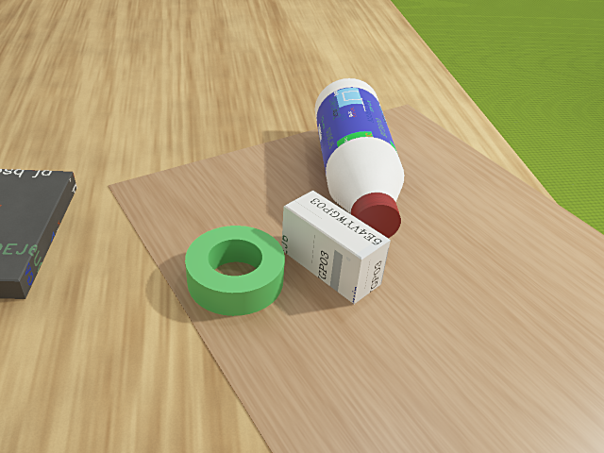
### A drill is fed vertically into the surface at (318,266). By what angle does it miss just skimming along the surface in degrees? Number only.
0

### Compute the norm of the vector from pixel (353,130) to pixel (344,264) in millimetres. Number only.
111

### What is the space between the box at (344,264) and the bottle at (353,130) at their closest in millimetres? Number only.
5

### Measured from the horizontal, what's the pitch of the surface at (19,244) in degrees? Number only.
0

